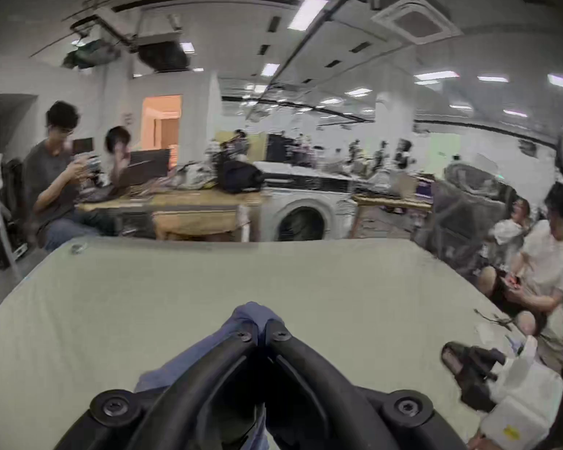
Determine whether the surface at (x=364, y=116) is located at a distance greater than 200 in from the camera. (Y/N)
Y
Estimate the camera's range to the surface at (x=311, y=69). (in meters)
About 6.776 m
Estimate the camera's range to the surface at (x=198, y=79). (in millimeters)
About 4482 mm
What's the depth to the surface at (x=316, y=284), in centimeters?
About 69.1 cm
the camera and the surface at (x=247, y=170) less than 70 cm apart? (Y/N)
N
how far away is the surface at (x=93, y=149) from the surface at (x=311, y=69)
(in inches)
About 314.1 in
